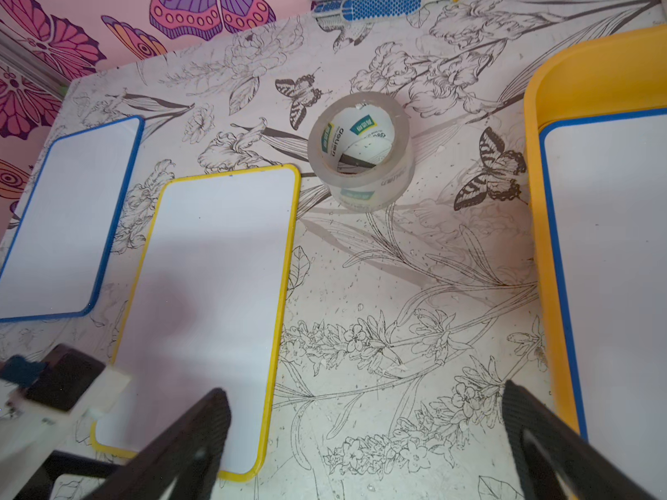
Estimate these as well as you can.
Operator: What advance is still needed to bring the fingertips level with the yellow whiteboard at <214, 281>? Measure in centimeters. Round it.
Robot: 21 cm.
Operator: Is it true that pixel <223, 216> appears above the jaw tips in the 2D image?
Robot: Yes.
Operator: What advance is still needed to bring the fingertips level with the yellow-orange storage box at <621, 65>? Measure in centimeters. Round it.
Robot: 19 cm.
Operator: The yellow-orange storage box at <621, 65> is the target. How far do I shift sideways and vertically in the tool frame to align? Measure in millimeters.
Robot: 195 mm to the right, then 107 mm up.
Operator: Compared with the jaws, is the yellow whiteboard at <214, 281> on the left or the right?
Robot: Left.
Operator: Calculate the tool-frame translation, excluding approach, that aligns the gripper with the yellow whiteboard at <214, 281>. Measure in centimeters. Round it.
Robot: 18 cm to the left, then 9 cm down.
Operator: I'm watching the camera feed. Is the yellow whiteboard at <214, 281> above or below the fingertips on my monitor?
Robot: Above.
